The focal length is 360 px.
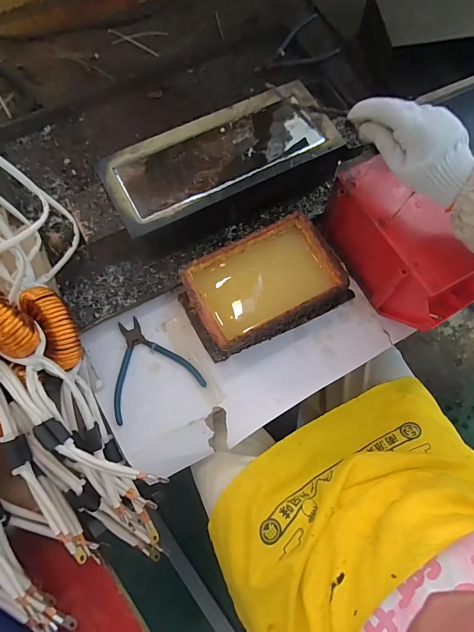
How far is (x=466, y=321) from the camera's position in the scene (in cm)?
140.1

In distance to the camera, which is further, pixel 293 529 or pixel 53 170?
pixel 53 170

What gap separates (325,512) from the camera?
0.44 metres

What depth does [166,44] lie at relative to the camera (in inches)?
29.65

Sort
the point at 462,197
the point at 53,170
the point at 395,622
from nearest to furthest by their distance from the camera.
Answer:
the point at 395,622 → the point at 462,197 → the point at 53,170

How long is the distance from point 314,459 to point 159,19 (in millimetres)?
896

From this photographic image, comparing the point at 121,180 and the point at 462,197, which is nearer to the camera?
the point at 462,197

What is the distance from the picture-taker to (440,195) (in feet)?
1.27

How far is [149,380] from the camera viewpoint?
0.52m

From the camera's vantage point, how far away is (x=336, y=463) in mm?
504

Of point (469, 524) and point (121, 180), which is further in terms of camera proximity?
point (121, 180)

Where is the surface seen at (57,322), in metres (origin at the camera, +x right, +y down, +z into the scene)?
(-0.220, 0.010, 0.460)

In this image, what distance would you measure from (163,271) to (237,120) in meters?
0.25

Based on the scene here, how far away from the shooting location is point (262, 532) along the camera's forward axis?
1.464 ft

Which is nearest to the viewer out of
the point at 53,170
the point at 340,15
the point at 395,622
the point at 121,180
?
the point at 395,622

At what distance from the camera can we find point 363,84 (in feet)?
2.41

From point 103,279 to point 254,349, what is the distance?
25.5cm

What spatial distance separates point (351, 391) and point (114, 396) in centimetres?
39.5

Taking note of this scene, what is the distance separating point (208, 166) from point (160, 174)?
0.07 meters

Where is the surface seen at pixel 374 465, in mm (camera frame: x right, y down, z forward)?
(191, 208, 480)

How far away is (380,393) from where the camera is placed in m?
0.57

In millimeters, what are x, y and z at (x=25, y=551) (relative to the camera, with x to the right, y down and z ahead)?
(-280, 315, 478)

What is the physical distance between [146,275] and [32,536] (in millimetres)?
394
